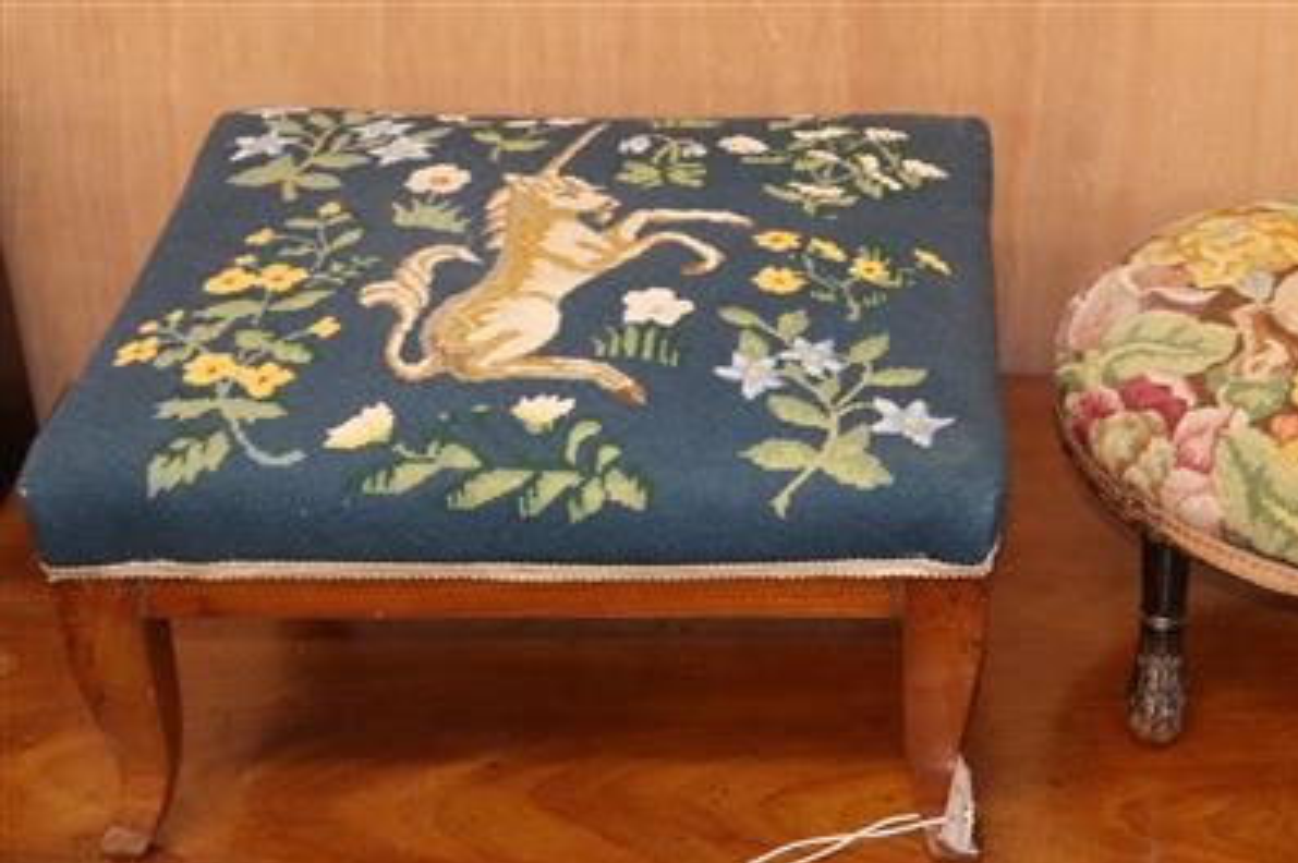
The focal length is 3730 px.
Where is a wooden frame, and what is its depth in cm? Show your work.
Pixel: (152, 684)
Edges: (73, 665), (982, 645)
Apparent size = √((982 - 73)² + (665 - 645)²) = 909 px
Physical size ≈ 37.6 cm
Depth = focal length × physical size / apparent size = 3730 × 37.6 / 909 = 154.3 cm
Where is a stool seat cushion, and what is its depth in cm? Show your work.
Pixel: (544, 354)
Edges: (53, 413), (985, 325)
Apparent size = √((985 - 53)² + (413 - 325)²) = 936 px
Physical size ≈ 38.4 cm
Depth = focal length × physical size / apparent size = 3730 × 38.4 / 936 = 153.0 cm
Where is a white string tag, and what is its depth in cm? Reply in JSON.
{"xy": [887, 828], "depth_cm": 161.5}
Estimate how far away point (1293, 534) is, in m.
1.524
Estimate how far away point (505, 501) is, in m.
1.478
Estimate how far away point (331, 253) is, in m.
1.603
